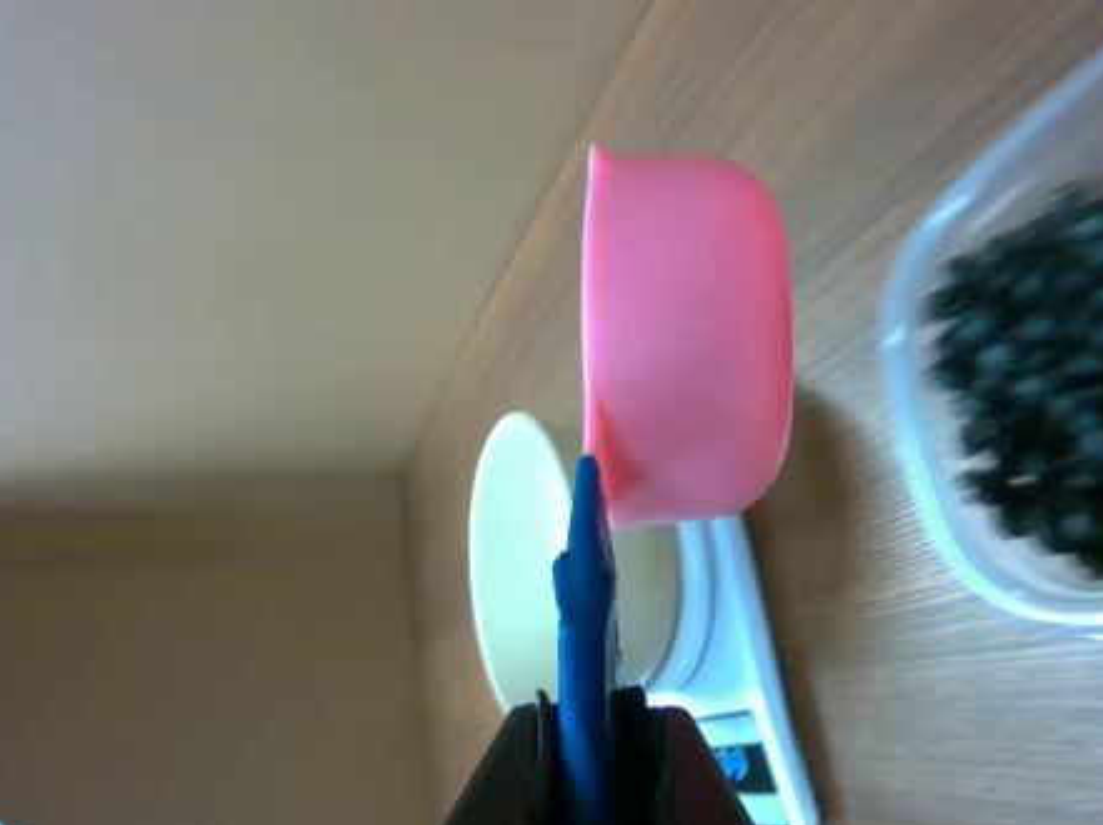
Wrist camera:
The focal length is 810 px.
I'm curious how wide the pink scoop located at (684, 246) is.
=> Close to 3 cm.
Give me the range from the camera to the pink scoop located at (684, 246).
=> Close to 13 cm.
